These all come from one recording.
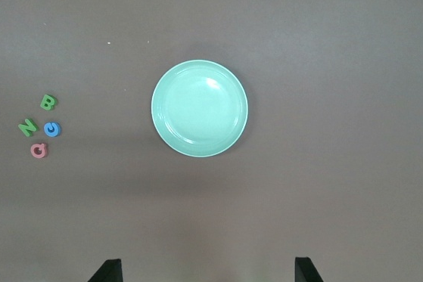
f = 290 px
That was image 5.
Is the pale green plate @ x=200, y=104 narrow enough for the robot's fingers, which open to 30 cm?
Yes

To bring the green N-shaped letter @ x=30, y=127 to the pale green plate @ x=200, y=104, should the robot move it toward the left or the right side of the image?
Right

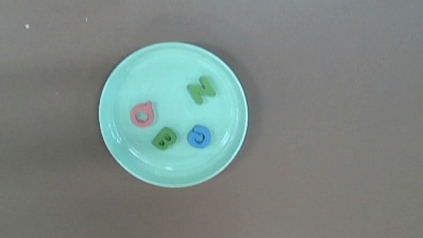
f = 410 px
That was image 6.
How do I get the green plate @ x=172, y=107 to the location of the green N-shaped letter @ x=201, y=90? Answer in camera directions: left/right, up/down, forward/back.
Right 3.9 cm, up 2.3 cm, back 1.1 cm

